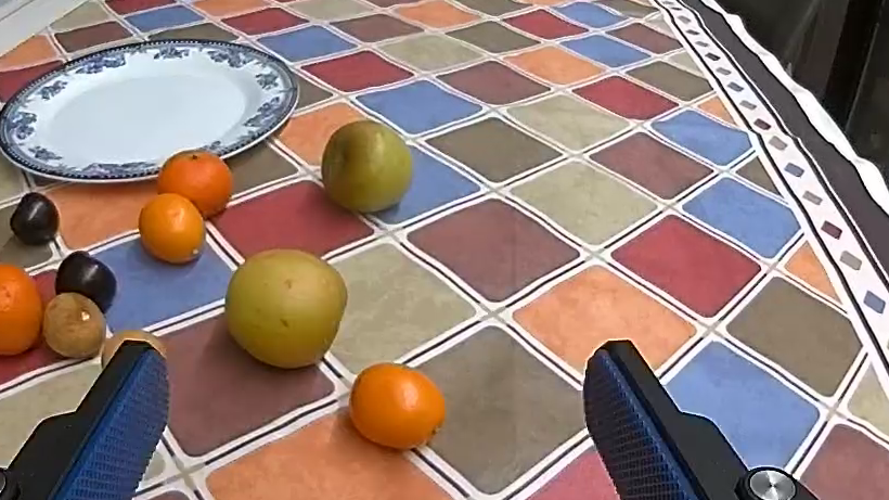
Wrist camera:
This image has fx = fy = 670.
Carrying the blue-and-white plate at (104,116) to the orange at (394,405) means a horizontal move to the right in the frame.
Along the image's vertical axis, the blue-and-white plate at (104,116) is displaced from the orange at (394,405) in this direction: up.
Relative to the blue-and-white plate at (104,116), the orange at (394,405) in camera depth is closer.
